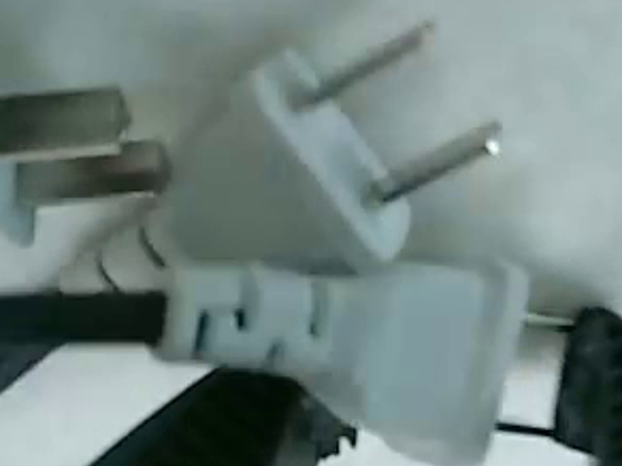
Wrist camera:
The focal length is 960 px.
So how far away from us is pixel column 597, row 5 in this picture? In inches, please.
4.5
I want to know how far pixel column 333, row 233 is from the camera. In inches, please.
4.5
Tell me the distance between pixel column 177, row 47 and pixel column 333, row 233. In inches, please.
1.2
